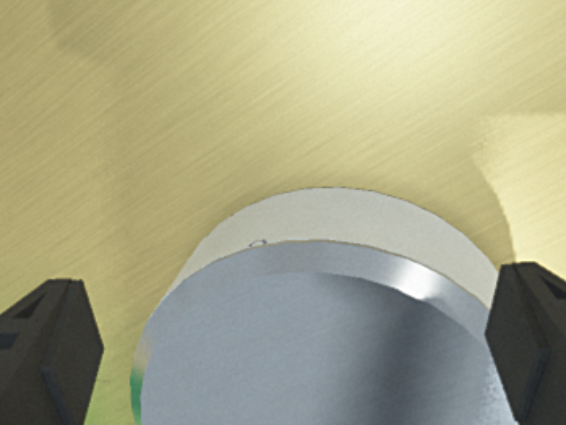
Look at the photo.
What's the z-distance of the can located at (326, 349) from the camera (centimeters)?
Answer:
11.6 centimeters
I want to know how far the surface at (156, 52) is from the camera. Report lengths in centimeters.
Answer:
13.5 centimeters
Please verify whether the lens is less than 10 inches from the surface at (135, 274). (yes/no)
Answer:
Yes
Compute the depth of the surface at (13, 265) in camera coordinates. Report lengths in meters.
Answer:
0.166 meters
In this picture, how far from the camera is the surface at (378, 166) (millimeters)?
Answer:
137 millimeters
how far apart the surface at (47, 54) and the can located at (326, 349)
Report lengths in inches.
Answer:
3.5 inches
